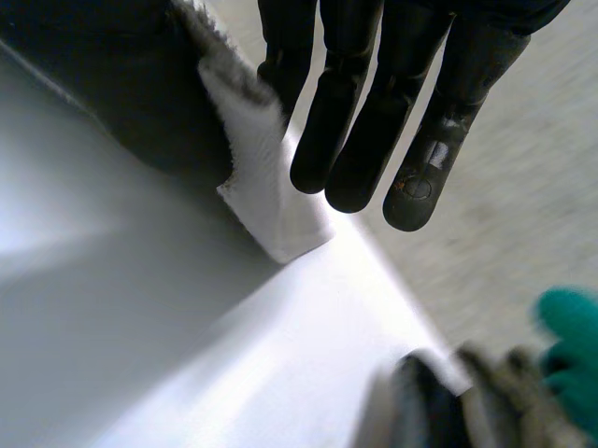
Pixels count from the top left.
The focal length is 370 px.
Q: Given point x=523, y=133 and point x=69, y=300, return the one farther from the camera.
A: That would be point x=523, y=133.
Q: Work out how far point x=343, y=236 is from point x=31, y=171. [millimetres]
A: That's roughly 383 mm.
Q: In this picture, how far from the camera is point x=249, y=301 in millimetres?
A: Around 262 mm.
